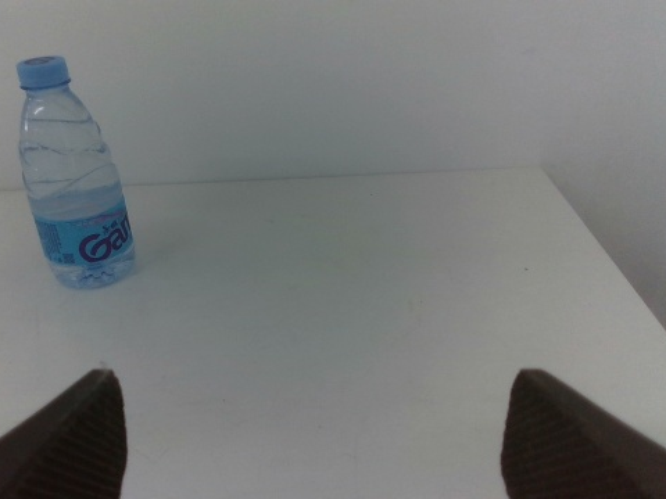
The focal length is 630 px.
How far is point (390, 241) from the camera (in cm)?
52.5
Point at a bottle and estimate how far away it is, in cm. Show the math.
Pixel: (70, 173)
Edge pixels: (42, 57), (97, 286)
Size in the image = sqrt((97 - 42)^2 + (286 - 57)^2) = 236 px
True size: about 16.9 cm
Distance from the camera = focal length * true size / size in the image = 630 * 16.9 / 236 = 45.1 cm
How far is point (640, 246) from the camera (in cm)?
67.7
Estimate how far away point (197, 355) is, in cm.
40.6
